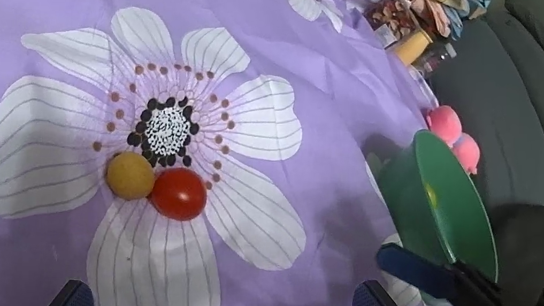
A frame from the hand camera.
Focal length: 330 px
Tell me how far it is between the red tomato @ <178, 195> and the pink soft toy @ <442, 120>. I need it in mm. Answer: 687 millimetres
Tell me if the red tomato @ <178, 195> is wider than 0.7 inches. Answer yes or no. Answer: Yes
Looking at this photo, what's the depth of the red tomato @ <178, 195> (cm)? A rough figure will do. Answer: 19 centimetres
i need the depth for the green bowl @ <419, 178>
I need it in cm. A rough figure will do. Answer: 27 centimetres
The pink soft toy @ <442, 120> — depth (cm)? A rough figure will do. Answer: 61 centimetres
